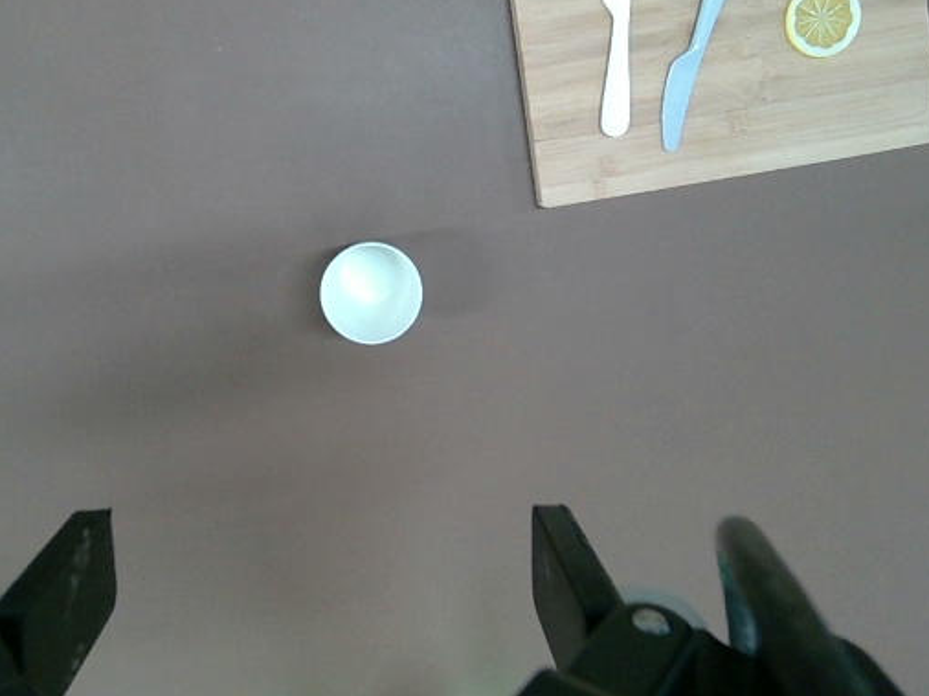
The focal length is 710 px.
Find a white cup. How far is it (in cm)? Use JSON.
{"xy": [371, 285], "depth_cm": 58.8}
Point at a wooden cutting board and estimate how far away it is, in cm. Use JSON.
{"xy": [772, 109], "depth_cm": 58.0}
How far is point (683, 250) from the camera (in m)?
0.61
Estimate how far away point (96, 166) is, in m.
0.59
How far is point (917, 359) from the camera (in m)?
0.62
